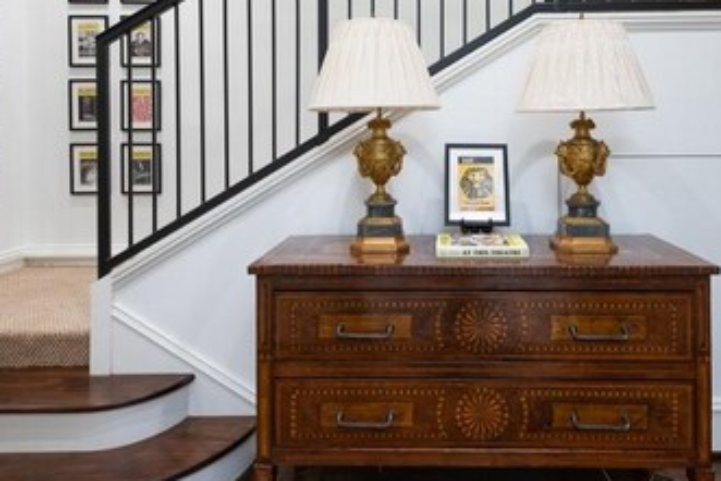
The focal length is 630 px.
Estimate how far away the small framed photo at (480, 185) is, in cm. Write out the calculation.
Edges: (476, 143), (476, 226)
Physical size: about 29.2 cm
Apparent size = 226 - 143 = 83 px
Depth = focal length * physical size / apparent size = 630 * 29.2 / 83 = 221.6 cm
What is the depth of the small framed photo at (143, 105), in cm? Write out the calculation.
Edges: (140, 79), (140, 131)
Physical size: about 28.1 cm
Apparent size = 131 - 79 = 52 px
Depth = focal length * physical size / apparent size = 630 * 28.1 / 52 = 340.4 cm
